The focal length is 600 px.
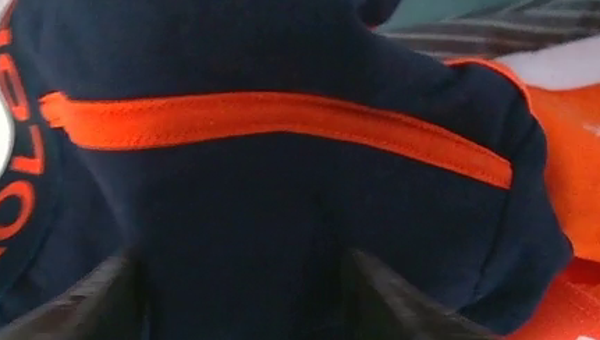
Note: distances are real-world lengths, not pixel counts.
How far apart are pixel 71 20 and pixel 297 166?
2.24 inches

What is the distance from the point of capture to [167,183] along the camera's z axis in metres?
0.121

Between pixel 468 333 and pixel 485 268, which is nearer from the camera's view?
pixel 468 333

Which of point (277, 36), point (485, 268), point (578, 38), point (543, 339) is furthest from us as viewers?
point (578, 38)

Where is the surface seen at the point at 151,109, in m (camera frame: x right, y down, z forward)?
(-0.030, -0.012, 0.117)

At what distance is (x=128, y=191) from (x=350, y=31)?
2.22 inches

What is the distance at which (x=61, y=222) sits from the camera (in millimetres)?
160

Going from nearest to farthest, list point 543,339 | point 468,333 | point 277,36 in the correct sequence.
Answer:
1. point 468,333
2. point 277,36
3. point 543,339

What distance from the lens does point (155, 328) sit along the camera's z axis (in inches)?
5.06

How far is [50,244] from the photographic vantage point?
159mm

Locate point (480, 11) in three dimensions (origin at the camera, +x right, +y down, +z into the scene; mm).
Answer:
(68, -60, 237)

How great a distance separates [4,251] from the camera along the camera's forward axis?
0.160 meters

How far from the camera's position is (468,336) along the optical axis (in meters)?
0.092

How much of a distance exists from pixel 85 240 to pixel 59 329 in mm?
71

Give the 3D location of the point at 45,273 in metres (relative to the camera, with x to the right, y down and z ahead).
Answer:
(-0.069, 0.028, 0.157)

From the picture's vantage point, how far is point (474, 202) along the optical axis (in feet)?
0.470

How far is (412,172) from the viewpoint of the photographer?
0.451 feet

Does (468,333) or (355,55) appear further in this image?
(355,55)

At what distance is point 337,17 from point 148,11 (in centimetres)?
3.8

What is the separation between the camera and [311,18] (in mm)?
122

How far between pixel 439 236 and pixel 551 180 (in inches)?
2.18

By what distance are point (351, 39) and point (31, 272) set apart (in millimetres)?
105
